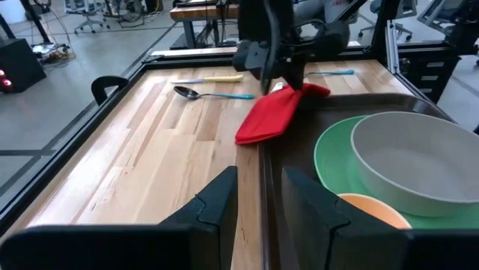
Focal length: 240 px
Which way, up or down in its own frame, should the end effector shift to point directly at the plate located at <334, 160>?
down
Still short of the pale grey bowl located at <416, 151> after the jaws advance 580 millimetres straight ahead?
no
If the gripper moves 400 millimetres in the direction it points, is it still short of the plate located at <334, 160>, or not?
no
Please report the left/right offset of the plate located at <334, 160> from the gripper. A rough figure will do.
right 140 millimetres
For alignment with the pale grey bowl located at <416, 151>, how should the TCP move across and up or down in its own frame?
right 265 millimetres, down 95 millimetres
